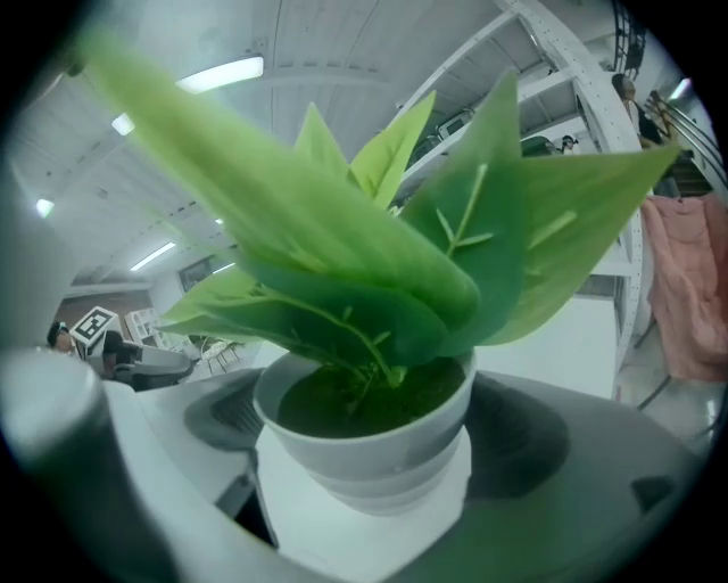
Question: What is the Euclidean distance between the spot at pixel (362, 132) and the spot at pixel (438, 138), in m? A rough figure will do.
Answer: 1.85 m

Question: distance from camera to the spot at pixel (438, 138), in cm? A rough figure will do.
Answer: 91 cm

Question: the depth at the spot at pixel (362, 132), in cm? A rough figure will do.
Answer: 209 cm

